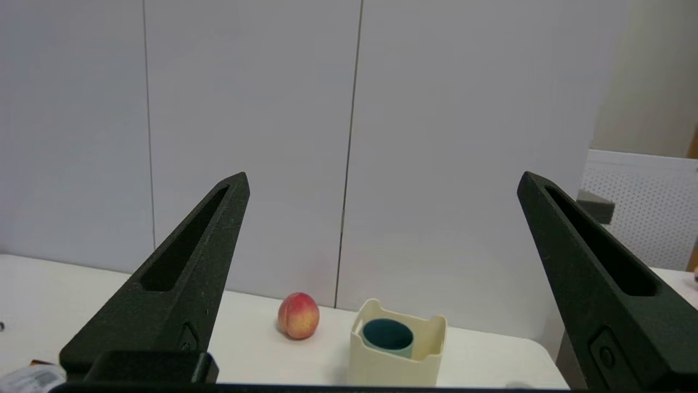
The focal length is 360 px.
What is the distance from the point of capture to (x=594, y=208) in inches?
25.12

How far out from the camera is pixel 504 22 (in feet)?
1.85

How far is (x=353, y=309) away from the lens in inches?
29.06

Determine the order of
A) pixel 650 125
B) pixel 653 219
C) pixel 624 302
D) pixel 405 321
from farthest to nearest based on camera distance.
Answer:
pixel 650 125 > pixel 653 219 > pixel 405 321 > pixel 624 302

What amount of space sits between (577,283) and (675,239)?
5.415ft

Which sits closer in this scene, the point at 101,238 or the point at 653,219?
the point at 101,238

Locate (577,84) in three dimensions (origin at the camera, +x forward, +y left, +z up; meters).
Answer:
(0.572, -0.367, 0.186)

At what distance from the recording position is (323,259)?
2.363 ft

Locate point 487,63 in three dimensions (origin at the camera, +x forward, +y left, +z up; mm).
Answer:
(582, -224, 224)

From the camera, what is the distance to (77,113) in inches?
27.48

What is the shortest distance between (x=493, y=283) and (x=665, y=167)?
1.03 m

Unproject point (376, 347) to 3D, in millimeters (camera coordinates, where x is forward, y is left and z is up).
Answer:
(463, -32, -196)

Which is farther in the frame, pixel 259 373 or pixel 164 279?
pixel 259 373

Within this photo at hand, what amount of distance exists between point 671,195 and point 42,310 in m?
1.81

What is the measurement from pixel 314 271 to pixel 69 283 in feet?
1.64

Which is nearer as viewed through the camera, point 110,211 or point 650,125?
point 110,211

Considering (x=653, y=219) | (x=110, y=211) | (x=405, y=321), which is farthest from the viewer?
(x=653, y=219)

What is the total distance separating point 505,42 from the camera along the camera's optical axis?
1.873ft

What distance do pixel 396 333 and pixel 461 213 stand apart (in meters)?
0.26

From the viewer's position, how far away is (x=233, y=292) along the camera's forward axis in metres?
0.75

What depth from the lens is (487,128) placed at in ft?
2.00

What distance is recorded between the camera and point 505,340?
679 millimetres
